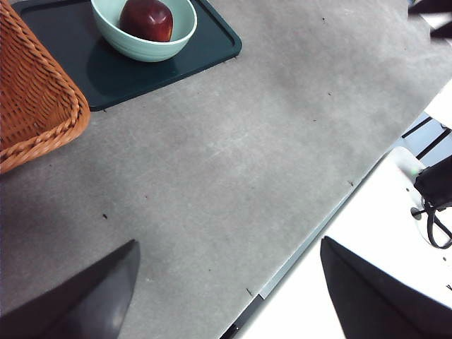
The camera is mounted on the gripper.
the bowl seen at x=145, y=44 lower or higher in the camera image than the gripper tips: higher
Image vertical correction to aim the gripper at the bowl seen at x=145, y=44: up
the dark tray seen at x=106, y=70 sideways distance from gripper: left: 5.8 inches
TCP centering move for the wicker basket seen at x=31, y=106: left: 7.5 inches, then up: 0.8 inches
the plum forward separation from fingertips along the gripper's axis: 11.6 inches
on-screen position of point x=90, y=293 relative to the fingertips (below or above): below
